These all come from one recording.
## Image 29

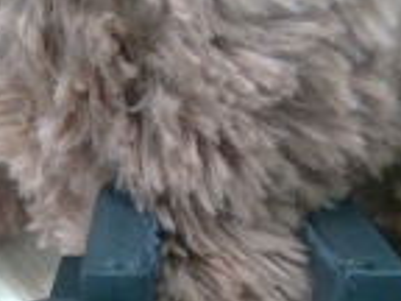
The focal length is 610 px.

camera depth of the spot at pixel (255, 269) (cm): 8.6
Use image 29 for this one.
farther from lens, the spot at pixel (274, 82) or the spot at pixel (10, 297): spot at pixel (10, 297)
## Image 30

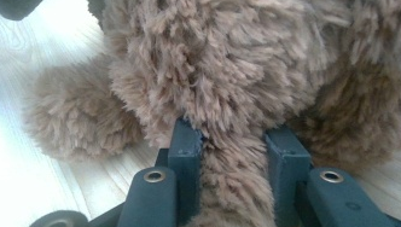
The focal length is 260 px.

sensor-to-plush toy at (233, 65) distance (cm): 8.2
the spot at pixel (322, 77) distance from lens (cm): 8.5
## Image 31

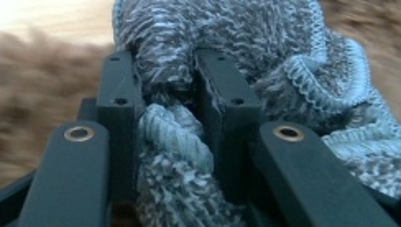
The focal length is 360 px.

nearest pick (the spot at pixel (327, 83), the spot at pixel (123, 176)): spot at pixel (123, 176)
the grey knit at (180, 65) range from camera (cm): 10.3
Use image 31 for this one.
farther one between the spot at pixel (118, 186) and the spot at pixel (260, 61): spot at pixel (260, 61)
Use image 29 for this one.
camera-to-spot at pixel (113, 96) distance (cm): 8.9
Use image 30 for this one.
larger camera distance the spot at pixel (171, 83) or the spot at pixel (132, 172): spot at pixel (132, 172)
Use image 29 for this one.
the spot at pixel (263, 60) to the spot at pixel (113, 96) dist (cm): 2.2
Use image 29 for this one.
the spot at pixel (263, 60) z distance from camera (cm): 8.3
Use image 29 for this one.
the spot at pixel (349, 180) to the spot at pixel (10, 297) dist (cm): 10.4
